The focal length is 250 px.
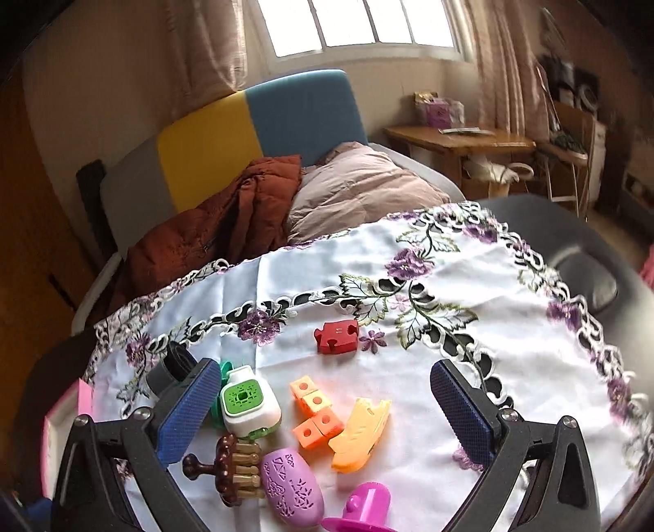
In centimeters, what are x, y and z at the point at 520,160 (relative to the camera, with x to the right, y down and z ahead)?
(86.8, -56.1, 75.5)

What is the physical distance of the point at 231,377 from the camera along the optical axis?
22.1cm

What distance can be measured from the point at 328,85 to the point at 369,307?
2.720 ft

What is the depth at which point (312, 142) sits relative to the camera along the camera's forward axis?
76.4 centimetres

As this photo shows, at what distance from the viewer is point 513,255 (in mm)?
287

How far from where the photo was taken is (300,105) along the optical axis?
69.8cm

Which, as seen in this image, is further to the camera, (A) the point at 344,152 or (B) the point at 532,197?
(A) the point at 344,152

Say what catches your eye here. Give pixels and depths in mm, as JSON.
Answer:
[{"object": "wooden side table", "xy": [458, 143], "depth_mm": 642}, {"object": "pink cushion", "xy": [360, 184], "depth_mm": 513}, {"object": "white-green block", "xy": [247, 403], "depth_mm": 188}]

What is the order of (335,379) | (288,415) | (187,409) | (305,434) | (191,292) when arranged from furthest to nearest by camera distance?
1. (191,292)
2. (335,379)
3. (288,415)
4. (305,434)
5. (187,409)

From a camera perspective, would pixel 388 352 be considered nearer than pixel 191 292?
Yes

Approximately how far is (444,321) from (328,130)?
776 millimetres

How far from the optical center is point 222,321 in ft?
1.06

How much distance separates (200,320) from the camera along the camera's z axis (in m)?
0.33

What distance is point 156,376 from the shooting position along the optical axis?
0.22 m

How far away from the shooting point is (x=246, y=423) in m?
0.17

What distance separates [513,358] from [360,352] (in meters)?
0.16

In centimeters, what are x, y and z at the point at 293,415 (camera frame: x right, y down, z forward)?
(-3.0, 12.0, 21.2)

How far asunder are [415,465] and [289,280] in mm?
279
